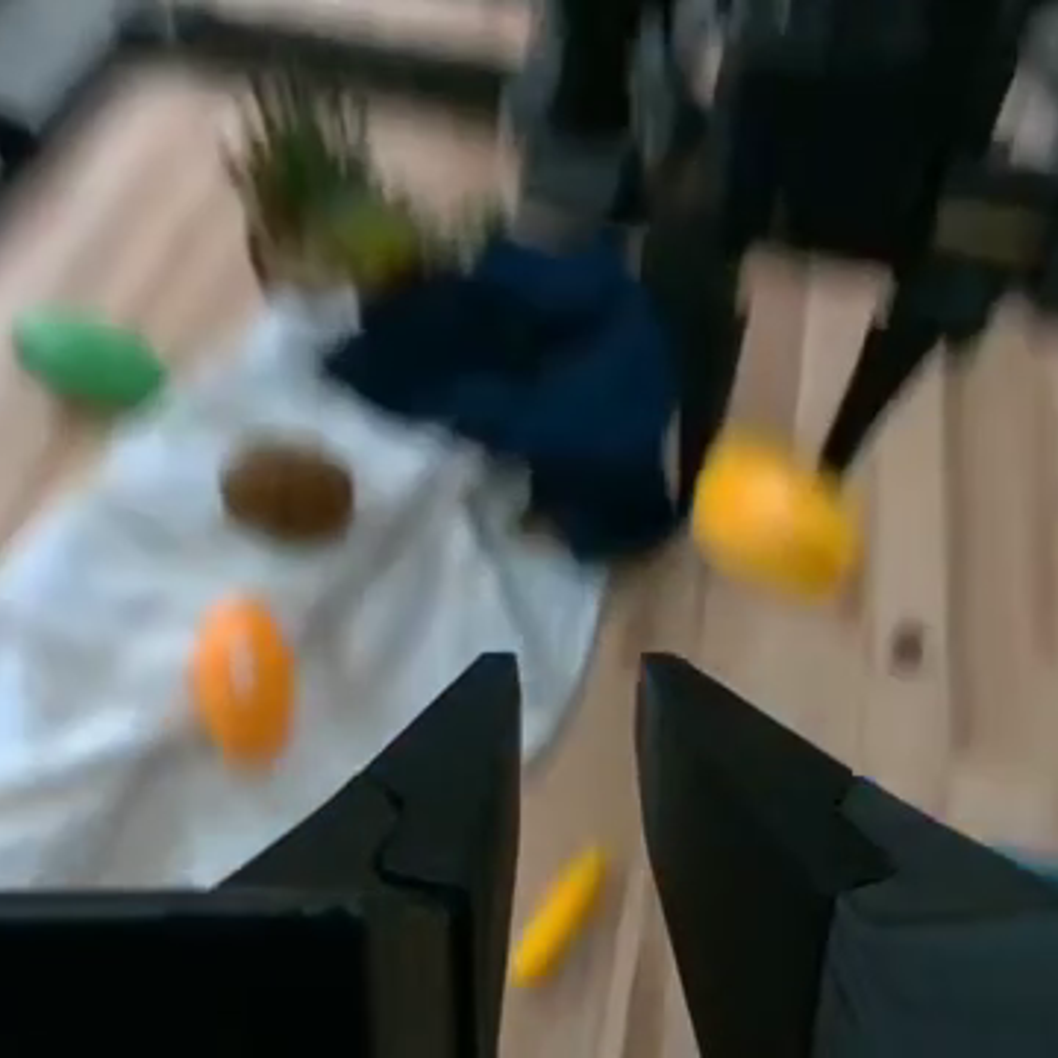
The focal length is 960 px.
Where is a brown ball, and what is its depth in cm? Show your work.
Pixel: (286, 486)
Opposite edges: (221, 492), (351, 492)
Size in pixels = 351 - 221 = 130 px
True size ~ 6.4 cm
Distance from the camera = focal length * true size / size in pixels = 960 * 6.4 / 130 = 47.3 cm
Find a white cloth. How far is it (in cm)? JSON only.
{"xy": [24, 774], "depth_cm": 39.9}
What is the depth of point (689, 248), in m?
0.28
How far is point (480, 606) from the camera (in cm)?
48.2
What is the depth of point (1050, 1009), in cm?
3.9
